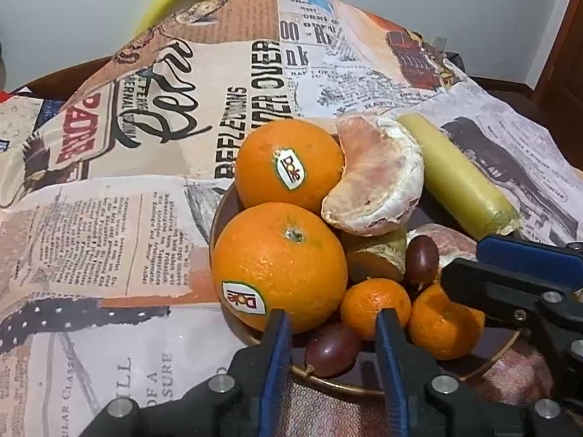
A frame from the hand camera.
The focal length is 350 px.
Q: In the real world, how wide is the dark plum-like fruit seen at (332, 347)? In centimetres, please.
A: 2.3 centimetres
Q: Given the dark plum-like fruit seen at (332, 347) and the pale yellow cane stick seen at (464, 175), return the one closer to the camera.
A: the dark plum-like fruit
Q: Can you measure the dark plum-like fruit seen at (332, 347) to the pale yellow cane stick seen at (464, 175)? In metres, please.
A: 0.137 metres
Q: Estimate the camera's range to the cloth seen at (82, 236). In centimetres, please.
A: 17.1 centimetres
